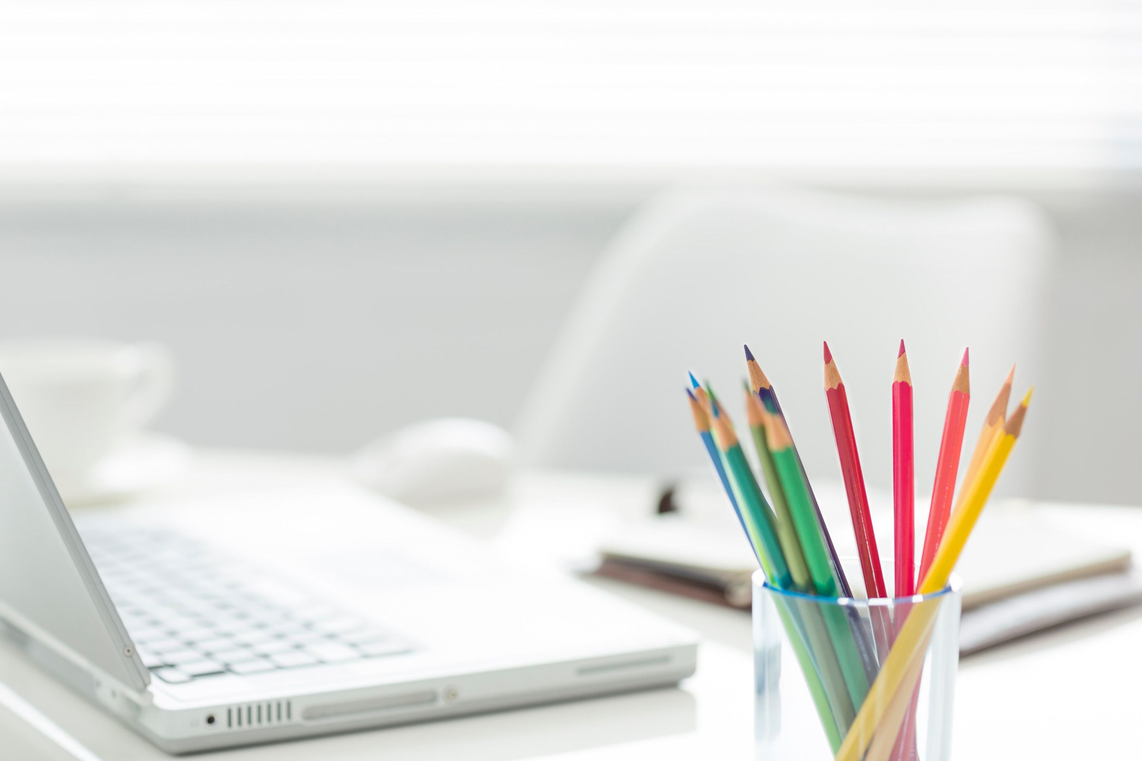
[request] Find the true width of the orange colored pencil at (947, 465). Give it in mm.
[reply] 8mm
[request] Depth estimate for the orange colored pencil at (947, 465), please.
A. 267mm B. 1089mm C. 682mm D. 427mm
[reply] C
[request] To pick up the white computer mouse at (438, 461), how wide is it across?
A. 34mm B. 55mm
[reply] B
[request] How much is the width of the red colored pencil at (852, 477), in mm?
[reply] 7mm
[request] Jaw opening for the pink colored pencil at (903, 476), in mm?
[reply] 8mm
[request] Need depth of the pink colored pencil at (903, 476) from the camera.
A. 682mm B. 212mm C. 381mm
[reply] A
